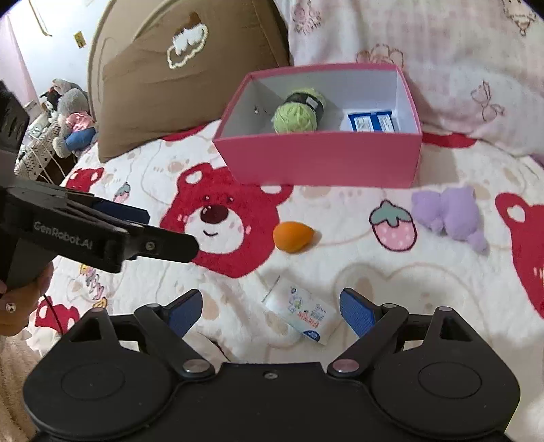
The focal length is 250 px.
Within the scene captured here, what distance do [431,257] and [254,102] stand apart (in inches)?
16.38

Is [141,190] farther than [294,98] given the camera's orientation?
Yes

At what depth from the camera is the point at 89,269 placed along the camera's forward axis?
1.395 feet

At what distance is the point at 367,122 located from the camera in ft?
1.280

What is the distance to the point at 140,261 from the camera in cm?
39.5

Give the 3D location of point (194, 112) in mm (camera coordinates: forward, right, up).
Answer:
(533, -181, 294)

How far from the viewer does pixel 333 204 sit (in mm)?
358

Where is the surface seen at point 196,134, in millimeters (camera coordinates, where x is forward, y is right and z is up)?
(549, -176, 239)

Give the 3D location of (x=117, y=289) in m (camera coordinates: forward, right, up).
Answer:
(0.375, -0.265, -0.093)

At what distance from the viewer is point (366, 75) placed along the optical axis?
36.4 centimetres

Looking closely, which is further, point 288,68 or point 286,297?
point 288,68

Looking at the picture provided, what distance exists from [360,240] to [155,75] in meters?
0.618

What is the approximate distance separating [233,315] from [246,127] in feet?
1.076

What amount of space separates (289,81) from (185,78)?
0.253 metres

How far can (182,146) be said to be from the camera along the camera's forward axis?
547 millimetres

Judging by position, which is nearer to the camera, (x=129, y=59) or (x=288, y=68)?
(x=288, y=68)

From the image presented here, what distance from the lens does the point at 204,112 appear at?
0.532m

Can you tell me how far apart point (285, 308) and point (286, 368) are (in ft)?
0.754

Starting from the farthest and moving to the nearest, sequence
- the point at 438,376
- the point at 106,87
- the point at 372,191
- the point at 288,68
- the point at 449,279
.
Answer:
the point at 106,87
the point at 288,68
the point at 372,191
the point at 449,279
the point at 438,376

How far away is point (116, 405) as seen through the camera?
3.8 centimetres

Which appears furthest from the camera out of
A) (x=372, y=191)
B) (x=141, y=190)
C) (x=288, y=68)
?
(x=141, y=190)

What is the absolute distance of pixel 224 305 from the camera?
0.292 m

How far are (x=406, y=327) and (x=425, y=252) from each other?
0.809ft
